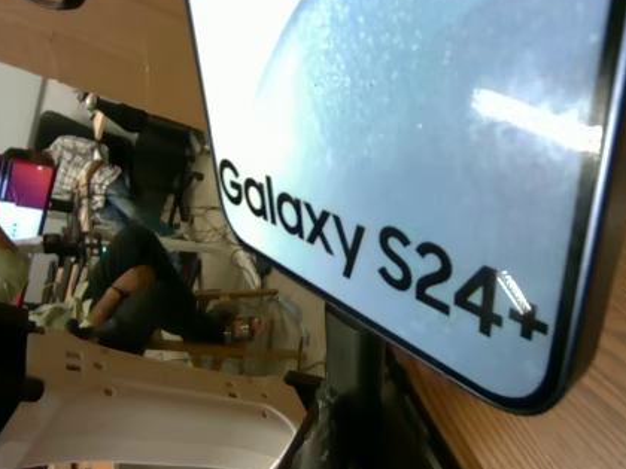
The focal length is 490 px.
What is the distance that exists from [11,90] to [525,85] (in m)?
4.288

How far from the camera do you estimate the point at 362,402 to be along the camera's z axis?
3.27 inches

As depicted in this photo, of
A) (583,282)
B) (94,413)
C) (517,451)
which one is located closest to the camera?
(583,282)

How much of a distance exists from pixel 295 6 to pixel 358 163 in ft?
0.068

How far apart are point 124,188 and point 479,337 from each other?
3.610 metres

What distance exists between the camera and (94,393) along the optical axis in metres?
0.279

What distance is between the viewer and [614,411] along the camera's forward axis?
32.1 centimetres

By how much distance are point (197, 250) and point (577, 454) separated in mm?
3028

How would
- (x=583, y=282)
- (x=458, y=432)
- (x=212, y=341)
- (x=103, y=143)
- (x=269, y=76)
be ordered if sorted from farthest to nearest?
(x=103, y=143) → (x=212, y=341) → (x=458, y=432) → (x=269, y=76) → (x=583, y=282)

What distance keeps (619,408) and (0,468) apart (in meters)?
0.381

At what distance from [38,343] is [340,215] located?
271mm

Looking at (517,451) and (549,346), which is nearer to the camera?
(549,346)

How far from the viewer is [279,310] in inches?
90.15

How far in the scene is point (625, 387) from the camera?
318mm

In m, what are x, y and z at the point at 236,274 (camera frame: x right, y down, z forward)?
(-0.436, 0.236, 2.891)

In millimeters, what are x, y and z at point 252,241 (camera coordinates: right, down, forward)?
(-10, 1, 88)

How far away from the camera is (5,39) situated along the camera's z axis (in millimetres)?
649

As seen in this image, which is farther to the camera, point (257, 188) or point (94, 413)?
point (94, 413)

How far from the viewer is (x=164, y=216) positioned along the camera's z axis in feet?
12.123

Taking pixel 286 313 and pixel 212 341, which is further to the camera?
pixel 286 313

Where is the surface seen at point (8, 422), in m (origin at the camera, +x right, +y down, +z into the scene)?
(-0.147, 0.092, 0.250)

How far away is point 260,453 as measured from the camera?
353 mm

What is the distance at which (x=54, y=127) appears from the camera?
366.3cm
